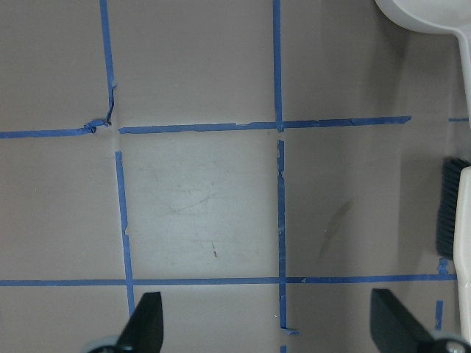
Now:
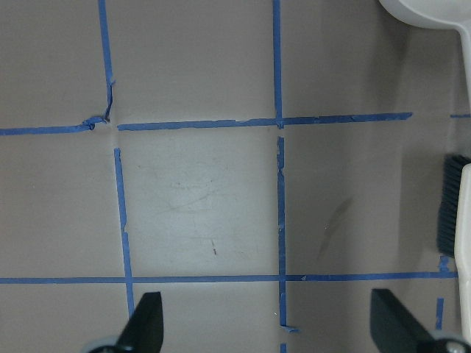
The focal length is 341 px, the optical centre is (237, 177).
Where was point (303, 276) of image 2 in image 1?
[303, 279]
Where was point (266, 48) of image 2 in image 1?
[267, 52]
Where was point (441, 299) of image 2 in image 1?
[441, 301]
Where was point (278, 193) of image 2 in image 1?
[278, 196]
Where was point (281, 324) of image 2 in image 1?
[281, 326]
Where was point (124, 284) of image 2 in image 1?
[124, 287]
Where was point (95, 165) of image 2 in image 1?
[96, 168]
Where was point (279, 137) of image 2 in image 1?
[279, 141]
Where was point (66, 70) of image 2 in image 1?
[68, 73]
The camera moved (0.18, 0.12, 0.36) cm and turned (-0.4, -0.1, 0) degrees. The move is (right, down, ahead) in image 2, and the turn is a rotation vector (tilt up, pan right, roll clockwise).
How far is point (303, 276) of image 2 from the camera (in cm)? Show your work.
In image 1: (303, 279)
Lens distortion: small
With the camera's turn undone = (303, 279) rotated by (0.4, 0.1, 0) degrees = (303, 276)
Parallax in x = 303 - 303 = 0 px, too small to triangulate
Depth by eye ~ 52.5 cm
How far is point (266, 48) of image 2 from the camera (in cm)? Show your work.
In image 1: (267, 52)
Lens distortion: small
With the camera's turn undone = (267, 52) rotated by (0.4, 0.1, 0) degrees = (268, 49)
Parallax in x = 268 - 266 = 2 px, too small to triangulate
Depth by eye ~ 47.0 cm
